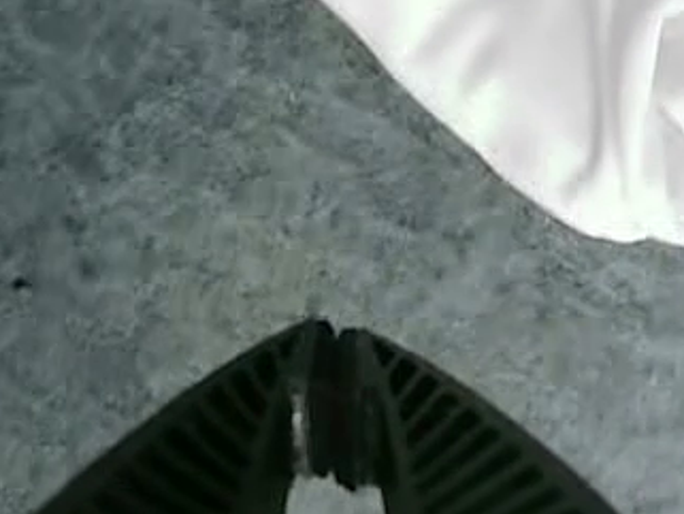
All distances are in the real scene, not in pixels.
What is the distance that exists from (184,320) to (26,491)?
0.06 meters

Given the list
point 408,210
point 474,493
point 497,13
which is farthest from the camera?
point 408,210

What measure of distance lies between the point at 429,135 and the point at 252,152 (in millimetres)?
40

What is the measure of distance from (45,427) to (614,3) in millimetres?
165

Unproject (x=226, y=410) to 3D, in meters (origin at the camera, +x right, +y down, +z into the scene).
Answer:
(-0.013, 0.017, 0.113)

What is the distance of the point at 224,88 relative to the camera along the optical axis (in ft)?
0.69

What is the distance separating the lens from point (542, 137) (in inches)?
7.91

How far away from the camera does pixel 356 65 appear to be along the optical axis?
20.8 centimetres

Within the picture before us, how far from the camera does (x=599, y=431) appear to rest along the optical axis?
24.0cm

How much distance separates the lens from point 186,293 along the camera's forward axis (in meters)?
0.23

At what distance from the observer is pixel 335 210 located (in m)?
0.22

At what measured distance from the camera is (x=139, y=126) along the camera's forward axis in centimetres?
21.5

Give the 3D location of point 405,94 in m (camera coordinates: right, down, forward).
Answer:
(0.014, -0.036, 0.211)

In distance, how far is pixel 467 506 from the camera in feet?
0.32

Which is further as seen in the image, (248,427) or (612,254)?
(612,254)

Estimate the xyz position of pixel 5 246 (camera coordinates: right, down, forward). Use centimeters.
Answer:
(-7.5, -0.3, 22.6)

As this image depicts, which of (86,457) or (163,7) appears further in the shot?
(86,457)

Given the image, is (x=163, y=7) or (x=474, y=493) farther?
(x=163, y=7)

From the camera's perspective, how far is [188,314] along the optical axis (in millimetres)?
231

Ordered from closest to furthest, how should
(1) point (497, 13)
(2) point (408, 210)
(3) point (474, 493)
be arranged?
(3) point (474, 493) → (1) point (497, 13) → (2) point (408, 210)

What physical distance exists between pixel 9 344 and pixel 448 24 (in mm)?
126

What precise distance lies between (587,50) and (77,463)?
15.6cm

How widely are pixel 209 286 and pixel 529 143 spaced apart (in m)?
0.08
